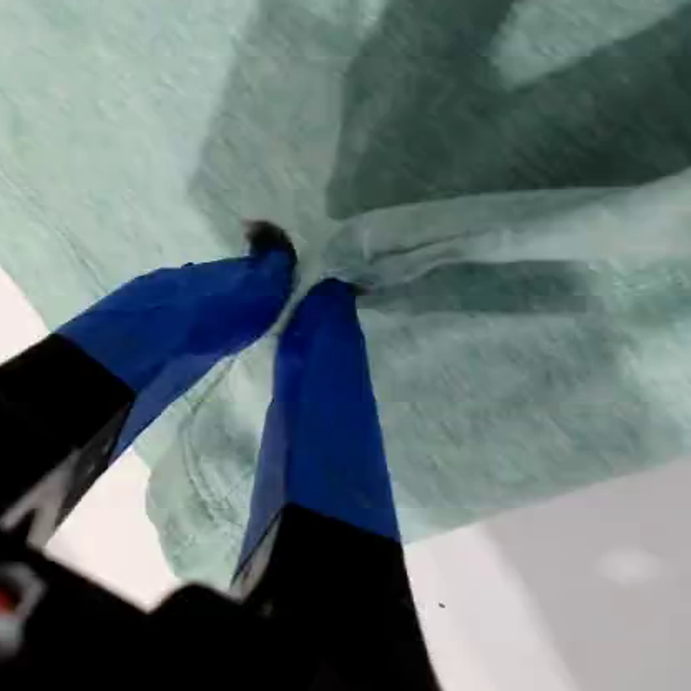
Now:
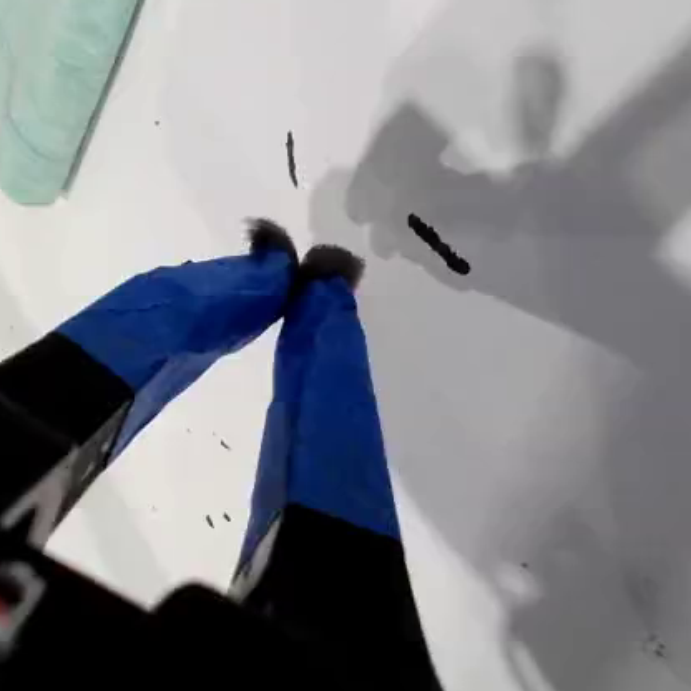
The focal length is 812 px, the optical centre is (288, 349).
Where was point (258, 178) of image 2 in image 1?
[556, 639]
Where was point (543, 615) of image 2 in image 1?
out of view
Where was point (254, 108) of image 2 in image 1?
[576, 601]
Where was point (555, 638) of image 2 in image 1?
out of view
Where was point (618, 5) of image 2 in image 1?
out of view
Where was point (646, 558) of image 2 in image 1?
out of view
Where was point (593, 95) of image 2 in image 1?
out of view
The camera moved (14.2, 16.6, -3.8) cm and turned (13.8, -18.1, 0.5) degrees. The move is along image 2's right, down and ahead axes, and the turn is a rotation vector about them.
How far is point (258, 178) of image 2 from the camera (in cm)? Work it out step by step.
Match in image 1: (556, 639)
Lens distortion: small
Corrected for the turn = (556, 639) rotated by (-13.8, 18.1, -0.5) degrees = (963, 972)
Parallax in y = 972 - 178 = 794 px
Pixels from centre = 972 - 349 = 623 px
Depth = (focal length * move down - pixels from centre * move ahead) / parallax = (812 * 16.6 - 623 * (-3.8)) / 794 = (13479.2 - (-2367.4)) / 794 = 15846.6 / 794 = 20.0 cm
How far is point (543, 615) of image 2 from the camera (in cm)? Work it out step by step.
Match in image 1: out of view, so can't triangulate
Depth by eye: about 17.3 cm
